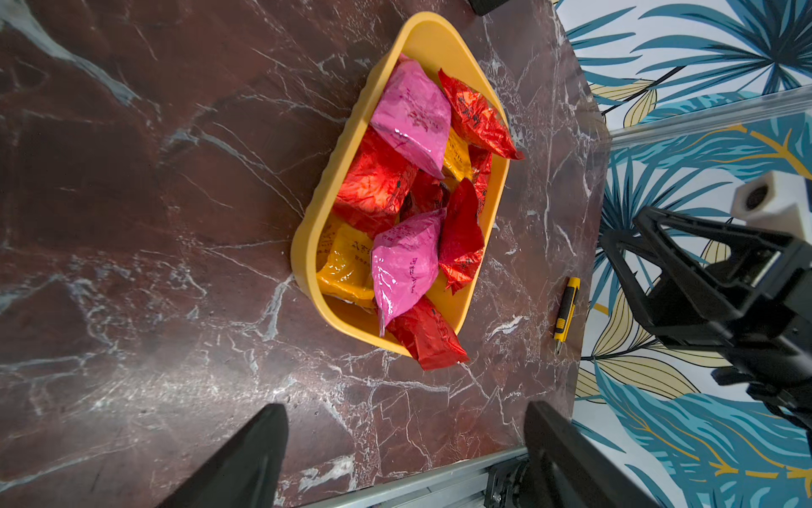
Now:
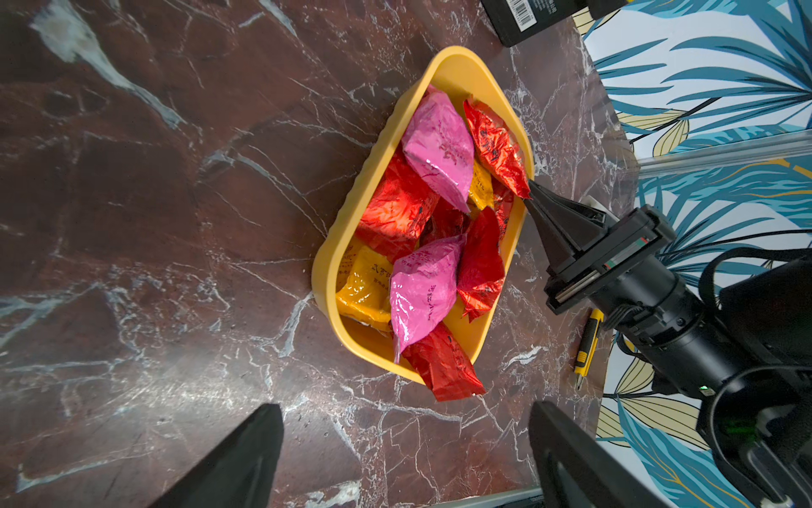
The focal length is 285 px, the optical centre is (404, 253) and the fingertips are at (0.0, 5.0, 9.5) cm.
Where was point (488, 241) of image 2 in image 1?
[467, 213]
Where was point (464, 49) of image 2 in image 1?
[435, 15]
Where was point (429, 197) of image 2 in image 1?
[406, 170]
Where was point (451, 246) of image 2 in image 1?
[431, 219]
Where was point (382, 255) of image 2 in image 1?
[362, 232]
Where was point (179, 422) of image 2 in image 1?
[162, 413]
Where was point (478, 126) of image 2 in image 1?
[454, 94]
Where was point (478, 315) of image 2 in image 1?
[460, 287]
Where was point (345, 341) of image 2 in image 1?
[330, 319]
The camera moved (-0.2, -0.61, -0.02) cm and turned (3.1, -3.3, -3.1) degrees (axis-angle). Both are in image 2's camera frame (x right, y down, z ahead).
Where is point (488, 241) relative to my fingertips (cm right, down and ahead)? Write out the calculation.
Same point in image 1: (467, 213)
Lens distortion: small
Corrected for the turn = (467, 213) rotated by (-3.1, 3.3, 3.1) degrees = (486, 232)
Parallax in y = 232 - 241 = -9 px, too small to triangulate
Depth ≈ 21.4 cm
Right of the camera = (x - centre x) * depth / focal length = (488 - 404) * 21.4 / 285 = 6.3 cm
Down from the camera = (y - centre y) * depth / focal length = (241 - 253) * 21.4 / 285 = -0.9 cm
Offset = (right, down, depth) - fingertips = (6.3, -0.9, 21.4) - (0.0, 5.0, 9.5) = (6.3, -5.9, 11.9) cm
Between the fingers? no
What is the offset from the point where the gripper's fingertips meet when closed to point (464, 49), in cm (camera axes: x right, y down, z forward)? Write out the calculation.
Same point in image 1: (435, 15)
Lens distortion: small
Corrected for the turn = (435, 15) rotated by (-3.1, 3.3, 3.1) degrees = (462, 40)
Parallax in y = 40 - 49 = -9 px, too small to triangulate
Depth ≈ 22.9 cm
Right of the camera ≈ 4.8 cm
Down from the camera ≈ -15.4 cm
Offset = (right, down, depth) - fingertips = (4.8, -15.4, 22.9) - (0.0, 5.0, 9.5) = (4.8, -20.4, 13.4) cm
Between the fingers? no
